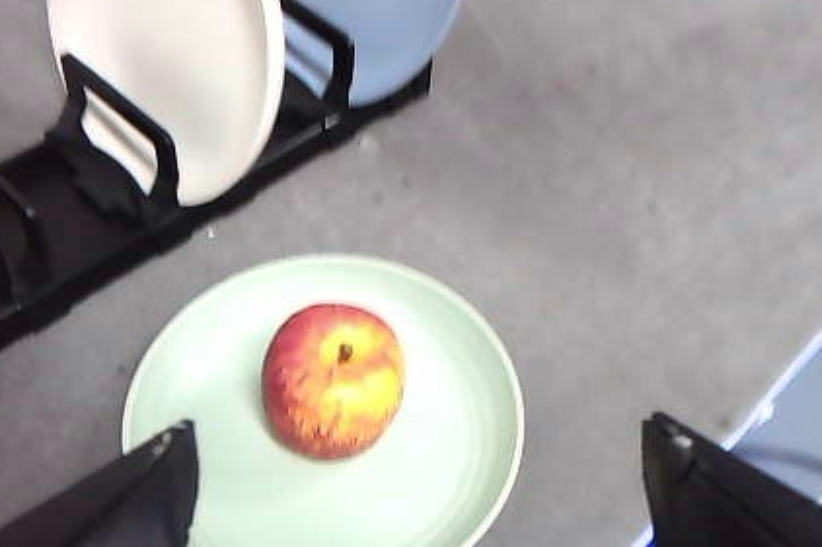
Operator: How wide should I open the fingers to get around the apple at (332, 374)?
Robot: 6.7cm.
Operator: If I'm looking through this camera, how far away is the green plate at (293, 530)?
Robot: 43.0cm.
